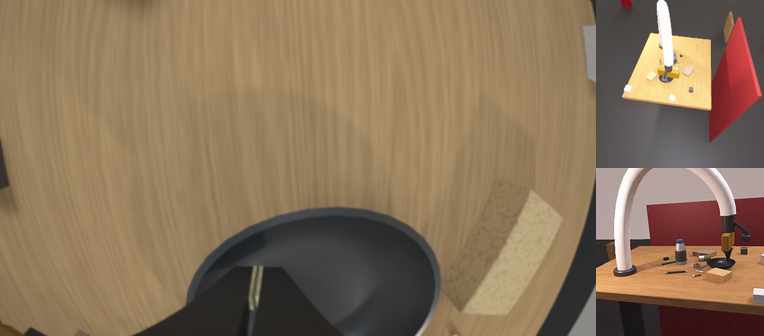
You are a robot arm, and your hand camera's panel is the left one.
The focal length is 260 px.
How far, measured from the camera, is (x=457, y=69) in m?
0.098

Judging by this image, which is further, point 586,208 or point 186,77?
point 586,208

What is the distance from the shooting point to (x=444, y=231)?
11.6 cm

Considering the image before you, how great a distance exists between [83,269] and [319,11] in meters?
0.174

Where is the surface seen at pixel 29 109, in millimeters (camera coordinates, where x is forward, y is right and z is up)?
(83, -138, 30)

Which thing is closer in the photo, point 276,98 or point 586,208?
point 276,98

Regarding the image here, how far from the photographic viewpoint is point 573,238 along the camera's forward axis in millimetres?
139

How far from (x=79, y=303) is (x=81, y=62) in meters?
0.141

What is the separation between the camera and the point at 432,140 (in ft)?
0.343

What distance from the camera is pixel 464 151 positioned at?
107 millimetres

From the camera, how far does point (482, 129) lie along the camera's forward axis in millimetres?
106

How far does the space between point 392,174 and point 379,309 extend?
0.071 metres

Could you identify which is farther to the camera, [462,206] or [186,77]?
[462,206]

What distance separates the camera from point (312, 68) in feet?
0.308

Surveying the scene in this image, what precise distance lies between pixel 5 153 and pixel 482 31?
0.269 m

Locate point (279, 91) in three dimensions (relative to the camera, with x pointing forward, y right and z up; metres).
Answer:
(0.095, -0.007, 0.028)

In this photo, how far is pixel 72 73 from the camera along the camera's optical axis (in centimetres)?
8.3

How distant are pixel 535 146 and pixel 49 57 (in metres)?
0.267

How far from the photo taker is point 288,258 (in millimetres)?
106

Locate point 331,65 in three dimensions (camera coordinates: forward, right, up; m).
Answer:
(0.094, 0.013, 0.039)

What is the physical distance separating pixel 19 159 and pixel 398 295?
21.5cm
